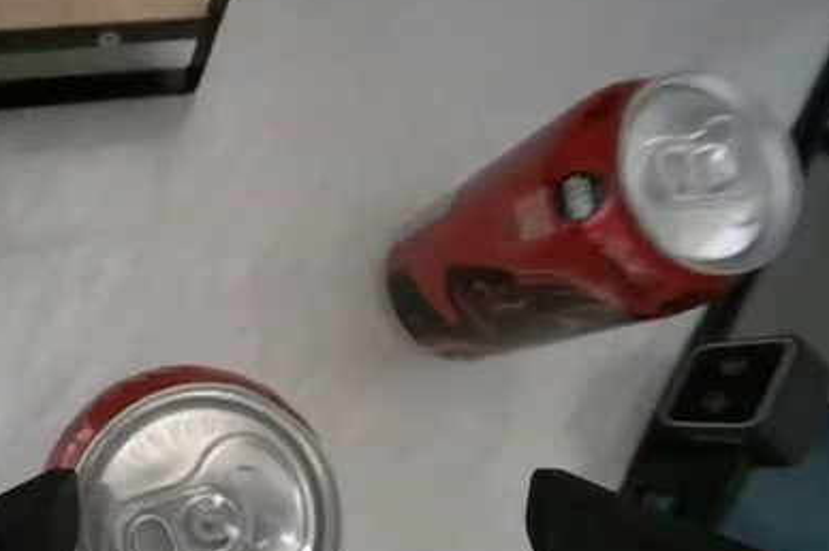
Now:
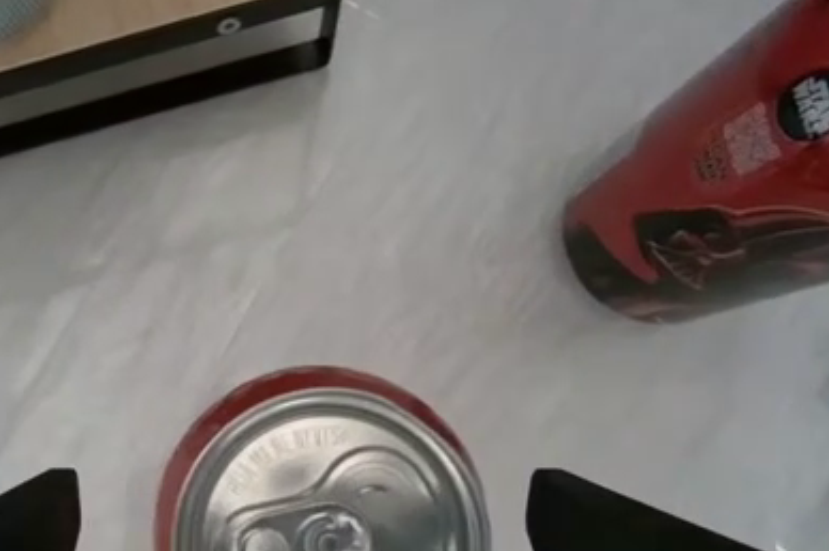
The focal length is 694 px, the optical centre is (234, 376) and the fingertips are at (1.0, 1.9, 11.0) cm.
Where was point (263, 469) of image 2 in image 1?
[146, 459]
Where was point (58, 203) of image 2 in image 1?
out of view
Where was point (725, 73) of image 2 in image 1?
[519, 161]
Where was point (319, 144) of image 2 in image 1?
[177, 164]
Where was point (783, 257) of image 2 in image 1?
[550, 312]
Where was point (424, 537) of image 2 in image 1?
[288, 511]
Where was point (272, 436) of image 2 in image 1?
[152, 428]
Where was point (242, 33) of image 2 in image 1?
[119, 47]
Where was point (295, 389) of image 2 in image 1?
[172, 383]
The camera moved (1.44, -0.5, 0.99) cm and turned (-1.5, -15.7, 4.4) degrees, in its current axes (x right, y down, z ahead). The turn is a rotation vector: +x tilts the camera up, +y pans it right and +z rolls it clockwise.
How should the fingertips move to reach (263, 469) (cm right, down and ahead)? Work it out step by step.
In image 1: (146, 459)
Lens distortion: small
With the camera's turn undone = (146, 459) rotated by (1.5, 15.7, -4.4) degrees = (343, 440)
Parallax in x = 343 − 263 = 80 px
Pixels from centre = 343 − 234 = 109 px
Depth = (focal length × move right − pixels from centre × move ahead) / parallax = (694 × 1.44 − 109 × 0.99) / 80 = (999.36 − 107.91) / 80 = 891.45 / 80 = 11.1 cm
Right of the camera = (x − centre x) × depth / focal length = (263 − 234) × 11.1 / 694 = 0.5 cm
Down from the camera = (y − centre y) × depth / focal length = (469 − 376) × 11.1 / 694 = 1.5 cm
From the fingertips = (right, down, depth) − fingertips = (0.5, 1.5, 11.1) − (1.0, 1.9, 11.0) = (-0.5, -0.4, 0.1) cm
Between the fingers? yes
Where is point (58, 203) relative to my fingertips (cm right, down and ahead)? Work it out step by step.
In image 1: out of view, so can't triangulate
Depth by eye ≈ 25.0 cm
Right of the camera = (x − centre x) × depth / focal length = (58 − 234) × 25.0 / 694 = -6.3 cm
Down from the camera = (y − centre y) × depth / focal length = (203 − 376) × 25.0 / 694 = -6.2 cm
From the fingertips = (right, down, depth) − fingertips = (-6.3, -6.2, 25.0) − (1.0, 1.9, 11.0) = (-7.3, -8.1, 14.0) cm
Between the fingers? no
